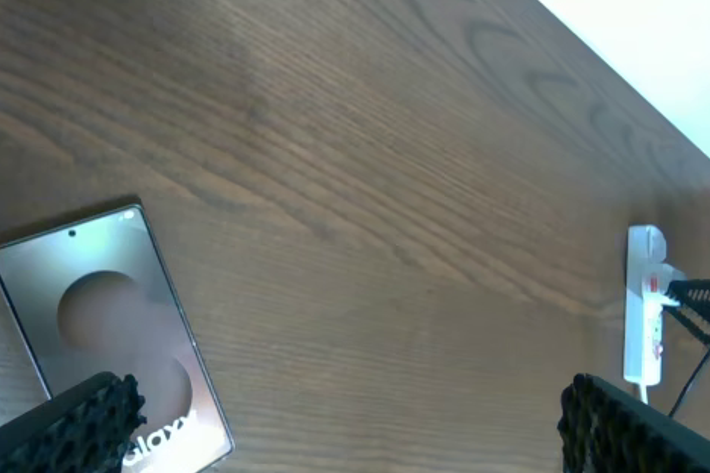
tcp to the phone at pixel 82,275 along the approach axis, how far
6.2 inches in the pointing direction.
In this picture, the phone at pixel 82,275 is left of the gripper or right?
Easy: left.
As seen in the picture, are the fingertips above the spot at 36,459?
Yes.
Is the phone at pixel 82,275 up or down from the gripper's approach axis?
The gripper should go down.
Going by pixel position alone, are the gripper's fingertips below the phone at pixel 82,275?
Yes.
